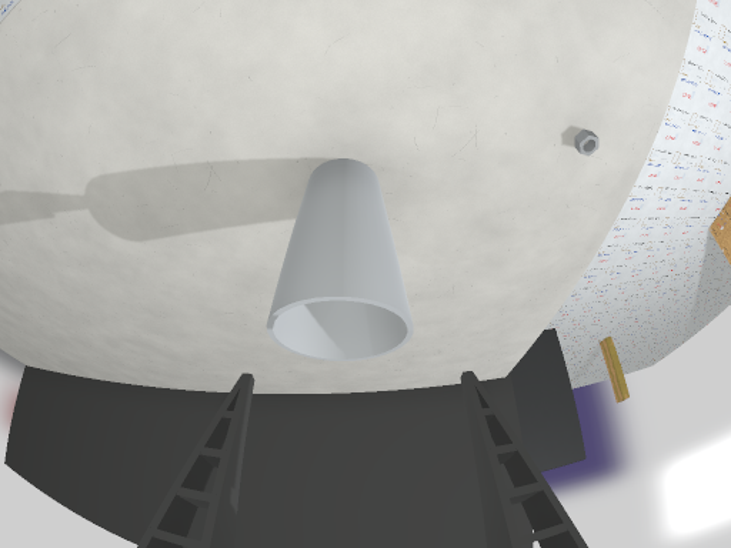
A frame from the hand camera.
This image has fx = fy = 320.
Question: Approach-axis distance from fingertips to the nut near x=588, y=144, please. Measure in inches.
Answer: ~4.6 inches

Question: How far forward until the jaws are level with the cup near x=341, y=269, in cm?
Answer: ~3.1 centimetres

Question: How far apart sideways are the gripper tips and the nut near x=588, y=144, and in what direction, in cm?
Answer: right 16.5 centimetres

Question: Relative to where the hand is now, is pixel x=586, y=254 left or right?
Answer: right

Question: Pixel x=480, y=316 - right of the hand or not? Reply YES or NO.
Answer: YES

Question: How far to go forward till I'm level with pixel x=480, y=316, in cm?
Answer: ~18.5 centimetres

